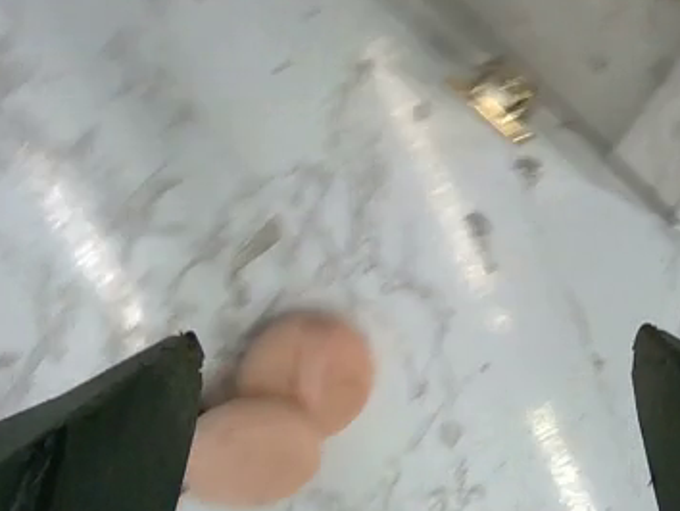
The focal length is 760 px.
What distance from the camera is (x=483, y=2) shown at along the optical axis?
0.301 metres

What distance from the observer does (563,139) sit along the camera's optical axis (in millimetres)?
328

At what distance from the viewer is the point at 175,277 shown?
0.309m

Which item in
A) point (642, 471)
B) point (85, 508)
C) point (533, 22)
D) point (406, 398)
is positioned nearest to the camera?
point (85, 508)

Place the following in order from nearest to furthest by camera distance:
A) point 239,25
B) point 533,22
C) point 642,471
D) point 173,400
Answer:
point 173,400, point 239,25, point 533,22, point 642,471

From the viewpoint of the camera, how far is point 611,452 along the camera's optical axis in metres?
0.393

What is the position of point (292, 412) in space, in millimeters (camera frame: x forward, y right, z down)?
(314, -19, 64)

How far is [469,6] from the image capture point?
0.300 m

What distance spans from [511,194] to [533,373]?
93 mm

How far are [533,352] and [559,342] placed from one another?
1.5cm

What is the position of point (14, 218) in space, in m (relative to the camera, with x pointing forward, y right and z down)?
(0.289, -0.118, -0.014)

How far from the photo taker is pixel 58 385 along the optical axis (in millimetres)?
312

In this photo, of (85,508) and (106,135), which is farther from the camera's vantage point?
(106,135)

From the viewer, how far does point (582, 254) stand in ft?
1.146

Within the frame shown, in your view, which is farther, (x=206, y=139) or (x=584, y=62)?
(x=584, y=62)

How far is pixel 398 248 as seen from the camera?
1.072 feet

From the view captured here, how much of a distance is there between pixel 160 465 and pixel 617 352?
0.976 feet

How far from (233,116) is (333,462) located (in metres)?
0.165

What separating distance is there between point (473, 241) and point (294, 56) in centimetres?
11.2

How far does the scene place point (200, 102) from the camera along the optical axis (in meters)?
0.290

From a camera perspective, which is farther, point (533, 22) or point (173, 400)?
point (533, 22)

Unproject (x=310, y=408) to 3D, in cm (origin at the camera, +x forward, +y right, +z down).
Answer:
(32.4, -1.2, 6.5)

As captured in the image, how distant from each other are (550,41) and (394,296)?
0.129 metres
